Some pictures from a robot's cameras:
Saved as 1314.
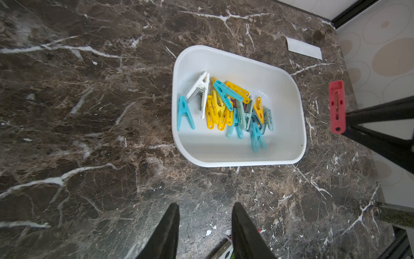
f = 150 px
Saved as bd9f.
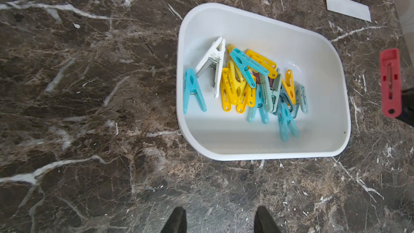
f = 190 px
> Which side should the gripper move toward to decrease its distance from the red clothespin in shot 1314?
right
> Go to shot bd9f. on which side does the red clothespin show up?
right
